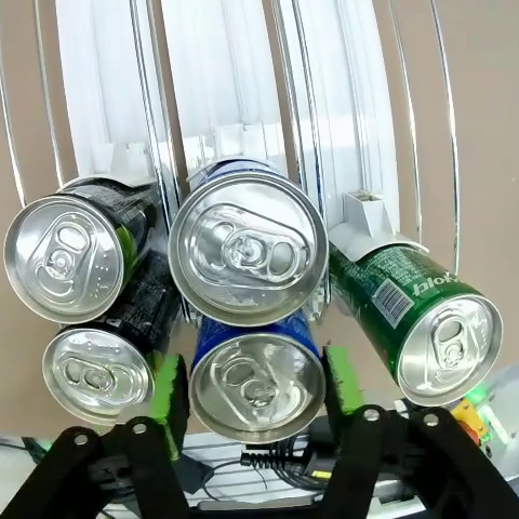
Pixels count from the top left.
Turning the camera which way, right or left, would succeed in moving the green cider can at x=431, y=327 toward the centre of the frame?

Right.

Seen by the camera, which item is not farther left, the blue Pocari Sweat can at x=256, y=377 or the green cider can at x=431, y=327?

The green cider can.

